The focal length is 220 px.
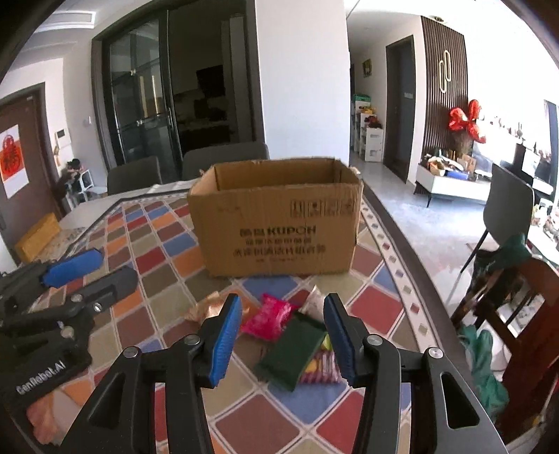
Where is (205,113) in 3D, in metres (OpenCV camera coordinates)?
(-1.246, -1.947, 3.177)

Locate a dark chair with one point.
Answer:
(508,205)

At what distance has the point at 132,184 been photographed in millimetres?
905

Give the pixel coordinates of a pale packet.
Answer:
(314, 300)

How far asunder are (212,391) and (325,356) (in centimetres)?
13.9

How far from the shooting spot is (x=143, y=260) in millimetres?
398

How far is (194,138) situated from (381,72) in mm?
3294

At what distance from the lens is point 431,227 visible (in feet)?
5.54

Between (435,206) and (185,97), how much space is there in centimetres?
406.5

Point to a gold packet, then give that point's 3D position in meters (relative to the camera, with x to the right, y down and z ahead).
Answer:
[207,306], at (-0.093, 0.100, 0.253)

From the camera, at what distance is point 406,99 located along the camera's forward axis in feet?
7.54

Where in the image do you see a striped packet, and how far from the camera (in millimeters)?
(320, 367), 202 millimeters

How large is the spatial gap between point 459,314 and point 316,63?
1508 mm

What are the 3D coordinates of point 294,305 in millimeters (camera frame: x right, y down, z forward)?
(20, 107, 280)

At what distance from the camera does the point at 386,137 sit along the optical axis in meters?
3.02

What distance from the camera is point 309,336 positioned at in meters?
0.22

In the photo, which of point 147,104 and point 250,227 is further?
point 147,104

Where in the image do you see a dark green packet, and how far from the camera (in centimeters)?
(291,353), 20.3 centimeters

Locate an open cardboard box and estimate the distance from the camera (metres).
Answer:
(279, 226), 0.285 metres

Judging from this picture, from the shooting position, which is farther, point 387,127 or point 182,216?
point 387,127

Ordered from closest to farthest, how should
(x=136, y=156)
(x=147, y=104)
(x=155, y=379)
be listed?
(x=155, y=379), (x=147, y=104), (x=136, y=156)

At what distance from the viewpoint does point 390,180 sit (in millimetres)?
2688

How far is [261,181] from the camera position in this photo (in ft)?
1.32
